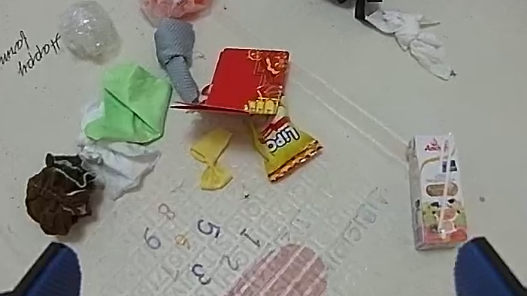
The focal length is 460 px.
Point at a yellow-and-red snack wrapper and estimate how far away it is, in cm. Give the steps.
Pixel: (284, 150)
Edges: (277, 118), (297, 169)
Apparent span = sqrt((297 - 277)^2 + (169 - 118)^2) = 55 px
Physical span: about 6.1 cm
Distance = focal length * physical span / apparent span = 460 * 6.1 / 55 = 51.0 cm
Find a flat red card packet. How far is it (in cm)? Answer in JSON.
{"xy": [248, 80], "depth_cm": 53.7}
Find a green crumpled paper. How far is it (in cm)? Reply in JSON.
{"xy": [131, 104], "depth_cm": 52.0}
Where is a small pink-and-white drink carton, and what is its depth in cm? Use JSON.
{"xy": [437, 192], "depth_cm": 45.6}
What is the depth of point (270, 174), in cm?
49.6
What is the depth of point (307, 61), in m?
0.57
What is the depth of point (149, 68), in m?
0.57
